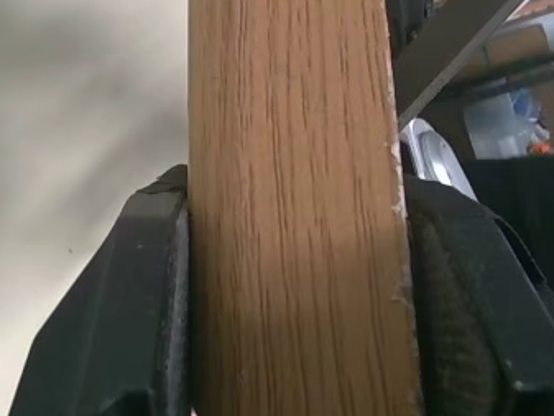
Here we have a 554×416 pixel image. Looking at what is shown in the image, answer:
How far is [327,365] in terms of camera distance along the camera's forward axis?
0.075 metres

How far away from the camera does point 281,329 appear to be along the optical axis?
75 mm

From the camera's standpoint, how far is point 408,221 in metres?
0.084

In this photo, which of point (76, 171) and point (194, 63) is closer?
point (194, 63)

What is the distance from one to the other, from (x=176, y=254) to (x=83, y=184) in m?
0.191

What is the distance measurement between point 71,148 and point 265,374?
19.8cm

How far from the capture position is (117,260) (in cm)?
7.1

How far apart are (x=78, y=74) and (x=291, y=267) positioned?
212 mm

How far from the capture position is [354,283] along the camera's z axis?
0.251 feet

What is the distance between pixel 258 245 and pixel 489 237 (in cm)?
2.6

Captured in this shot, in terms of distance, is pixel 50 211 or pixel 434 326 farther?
pixel 50 211

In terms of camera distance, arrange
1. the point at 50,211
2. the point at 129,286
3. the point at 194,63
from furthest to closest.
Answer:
the point at 50,211 > the point at 194,63 > the point at 129,286

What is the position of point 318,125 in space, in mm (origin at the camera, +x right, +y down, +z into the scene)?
(5, -10, 80)

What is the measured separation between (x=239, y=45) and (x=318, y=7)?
1.2 cm

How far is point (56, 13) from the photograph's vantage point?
0.837ft

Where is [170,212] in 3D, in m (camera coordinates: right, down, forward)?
(-0.013, 0.001, 0.080)

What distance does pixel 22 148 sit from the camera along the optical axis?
22.7cm

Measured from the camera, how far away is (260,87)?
0.265ft

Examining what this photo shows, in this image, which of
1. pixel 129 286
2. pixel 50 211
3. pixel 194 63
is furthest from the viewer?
pixel 50 211

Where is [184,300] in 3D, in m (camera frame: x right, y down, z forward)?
(-0.011, 0.011, 0.076)

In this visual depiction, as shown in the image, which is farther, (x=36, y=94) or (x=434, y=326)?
(x=36, y=94)

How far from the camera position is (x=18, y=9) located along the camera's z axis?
0.237m

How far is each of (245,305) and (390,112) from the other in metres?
0.030
